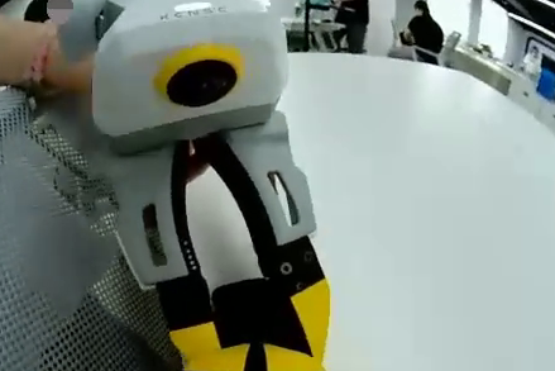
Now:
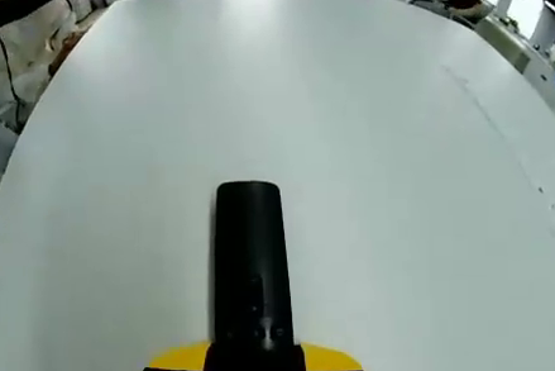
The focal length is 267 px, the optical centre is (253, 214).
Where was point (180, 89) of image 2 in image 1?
[340, 146]
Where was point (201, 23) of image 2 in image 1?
[301, 92]
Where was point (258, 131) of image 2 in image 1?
[417, 176]
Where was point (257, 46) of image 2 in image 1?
[365, 114]
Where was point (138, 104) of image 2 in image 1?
[314, 156]
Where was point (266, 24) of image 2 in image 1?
[353, 95]
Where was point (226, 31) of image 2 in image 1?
[330, 100]
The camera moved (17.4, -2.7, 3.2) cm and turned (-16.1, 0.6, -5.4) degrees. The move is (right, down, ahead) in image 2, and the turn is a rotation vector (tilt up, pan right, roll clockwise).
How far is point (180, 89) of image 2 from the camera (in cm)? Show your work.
Match in image 1: (340, 146)
Lens distortion: too large to triangulate
Depth ≈ 22.1 cm
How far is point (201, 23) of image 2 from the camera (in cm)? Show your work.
Match in image 1: (301, 92)
Lens distortion: too large to triangulate
Depth ≈ 30.5 cm
